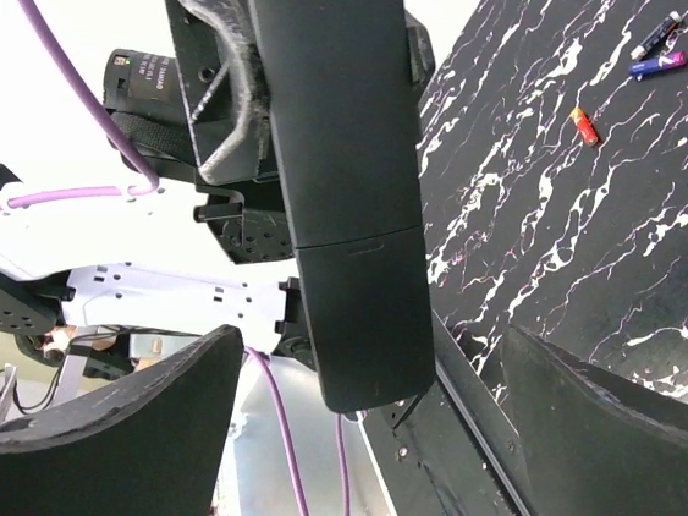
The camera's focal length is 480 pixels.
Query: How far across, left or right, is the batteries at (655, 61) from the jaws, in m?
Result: right by 0.230 m
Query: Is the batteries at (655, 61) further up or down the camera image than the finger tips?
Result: up
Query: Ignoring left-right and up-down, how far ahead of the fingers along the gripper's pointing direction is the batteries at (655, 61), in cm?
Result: 30.0 cm
